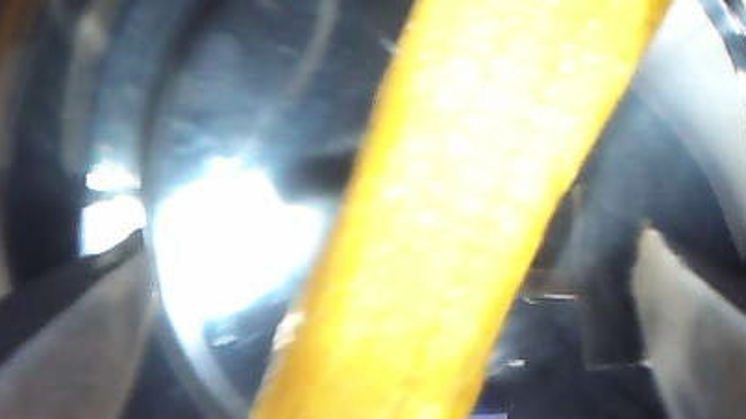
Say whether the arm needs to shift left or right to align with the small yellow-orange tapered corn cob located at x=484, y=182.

right

